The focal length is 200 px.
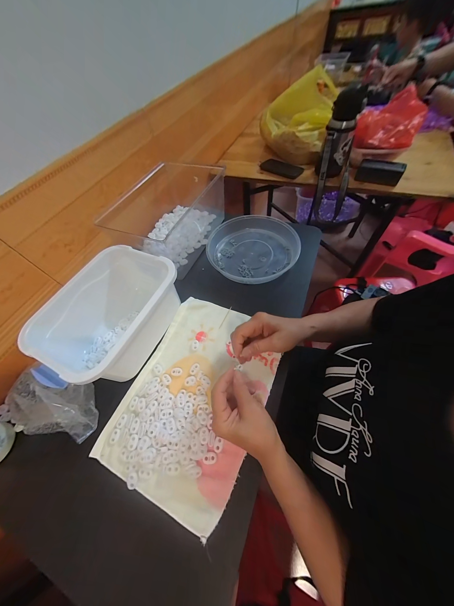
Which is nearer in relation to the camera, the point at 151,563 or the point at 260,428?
the point at 260,428

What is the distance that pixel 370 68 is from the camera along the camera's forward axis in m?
1.604

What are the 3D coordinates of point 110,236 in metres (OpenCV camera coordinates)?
(-0.292, -0.167, 0.498)

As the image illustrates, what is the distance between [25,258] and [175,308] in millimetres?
289

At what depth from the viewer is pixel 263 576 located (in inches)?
17.76

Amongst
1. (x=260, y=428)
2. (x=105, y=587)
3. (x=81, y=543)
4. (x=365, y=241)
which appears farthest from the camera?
(x=365, y=241)

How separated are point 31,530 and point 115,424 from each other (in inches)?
6.69

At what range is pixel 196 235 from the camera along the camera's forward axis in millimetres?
586

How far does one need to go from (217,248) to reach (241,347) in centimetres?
32.6

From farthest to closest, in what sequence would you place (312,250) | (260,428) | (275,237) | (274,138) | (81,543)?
1. (274,138)
2. (275,237)
3. (312,250)
4. (81,543)
5. (260,428)

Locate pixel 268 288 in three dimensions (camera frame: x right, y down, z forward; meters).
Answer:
(0.101, -0.035, 0.488)

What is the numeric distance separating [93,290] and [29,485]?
0.355m

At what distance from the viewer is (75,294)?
405 mm

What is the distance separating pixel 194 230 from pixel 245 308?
0.286 m

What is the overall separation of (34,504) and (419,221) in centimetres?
186.7

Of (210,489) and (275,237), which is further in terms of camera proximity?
(275,237)

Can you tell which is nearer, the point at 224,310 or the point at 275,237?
the point at 224,310

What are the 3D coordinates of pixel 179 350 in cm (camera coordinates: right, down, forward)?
(-10.0, 10.0, 41.5)

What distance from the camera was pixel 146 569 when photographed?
12.02 inches

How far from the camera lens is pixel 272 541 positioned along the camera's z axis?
21.36 inches

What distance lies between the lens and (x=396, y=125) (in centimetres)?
66.5

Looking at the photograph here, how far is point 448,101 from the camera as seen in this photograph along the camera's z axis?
0.866m

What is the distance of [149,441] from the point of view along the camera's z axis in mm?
317
